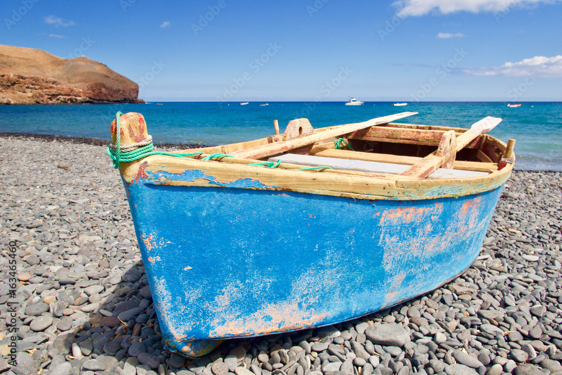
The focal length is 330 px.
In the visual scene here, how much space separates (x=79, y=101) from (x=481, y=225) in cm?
9118

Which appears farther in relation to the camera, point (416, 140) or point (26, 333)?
point (416, 140)

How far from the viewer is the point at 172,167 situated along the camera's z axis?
1.67 m

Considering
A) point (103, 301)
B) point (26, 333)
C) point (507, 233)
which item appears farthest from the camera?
point (507, 233)

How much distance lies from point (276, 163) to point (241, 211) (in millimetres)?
390

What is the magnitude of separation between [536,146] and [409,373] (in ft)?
58.8

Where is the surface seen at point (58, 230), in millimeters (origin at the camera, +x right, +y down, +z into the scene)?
(-2843, 554, 4164)

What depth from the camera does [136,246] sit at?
391 cm

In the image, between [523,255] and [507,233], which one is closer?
[523,255]

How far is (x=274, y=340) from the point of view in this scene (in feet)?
7.80

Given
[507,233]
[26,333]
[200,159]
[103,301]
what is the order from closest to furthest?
[200,159]
[26,333]
[103,301]
[507,233]

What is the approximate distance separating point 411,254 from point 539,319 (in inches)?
54.2

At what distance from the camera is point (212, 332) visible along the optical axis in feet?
6.56

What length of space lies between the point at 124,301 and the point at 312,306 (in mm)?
1728

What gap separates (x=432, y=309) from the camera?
9.11 feet

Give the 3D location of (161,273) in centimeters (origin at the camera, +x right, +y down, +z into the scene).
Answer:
(-68, 49, 185)

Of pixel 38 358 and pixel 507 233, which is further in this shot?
pixel 507 233

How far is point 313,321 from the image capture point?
2.17 metres

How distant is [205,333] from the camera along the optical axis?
1991 mm

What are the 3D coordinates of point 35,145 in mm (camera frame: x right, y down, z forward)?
(-9913, -1699, 13125)

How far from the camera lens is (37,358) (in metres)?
2.14

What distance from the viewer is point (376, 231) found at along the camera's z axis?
207cm

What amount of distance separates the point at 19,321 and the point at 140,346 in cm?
108
